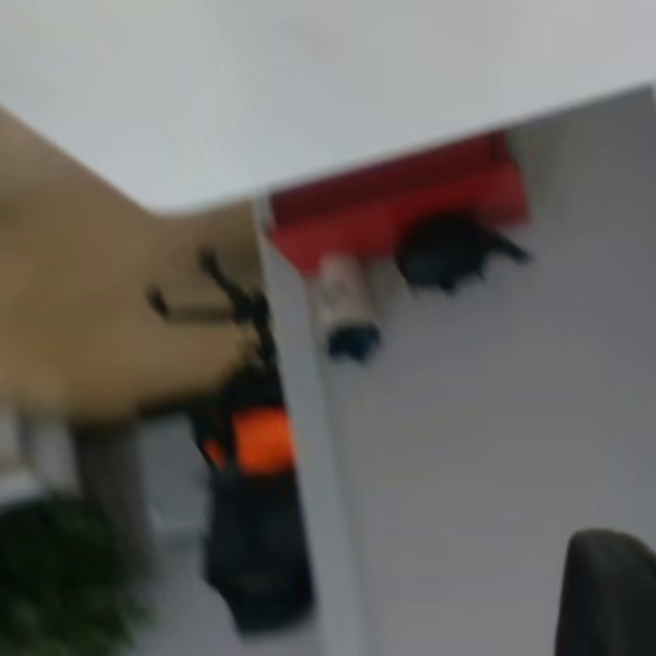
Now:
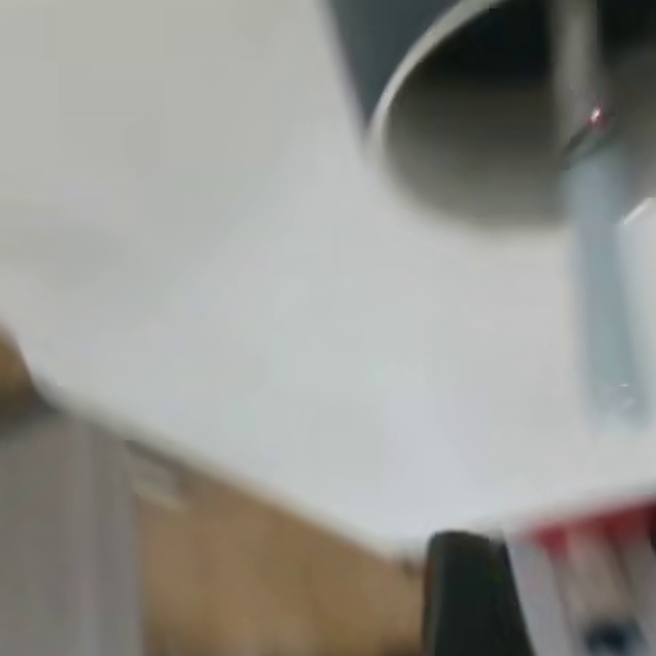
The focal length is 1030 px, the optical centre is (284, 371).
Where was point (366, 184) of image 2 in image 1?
out of view
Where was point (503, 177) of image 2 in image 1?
out of view
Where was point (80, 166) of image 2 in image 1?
out of view
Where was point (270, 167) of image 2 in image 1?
out of view
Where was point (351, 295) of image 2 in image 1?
out of view
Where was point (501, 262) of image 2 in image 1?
out of view
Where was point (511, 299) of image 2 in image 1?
out of view
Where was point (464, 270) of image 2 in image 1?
out of view
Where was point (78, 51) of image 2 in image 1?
out of view
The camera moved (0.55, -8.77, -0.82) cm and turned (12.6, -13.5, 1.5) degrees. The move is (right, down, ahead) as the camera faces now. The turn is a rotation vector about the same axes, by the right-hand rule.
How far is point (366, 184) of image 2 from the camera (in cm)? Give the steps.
In image 1: out of view, so can't triangulate
Estimated depth ≈ 37.0 cm
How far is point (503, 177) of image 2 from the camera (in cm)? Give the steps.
In image 1: out of view, so can't triangulate
Estimated depth ≈ 23.4 cm
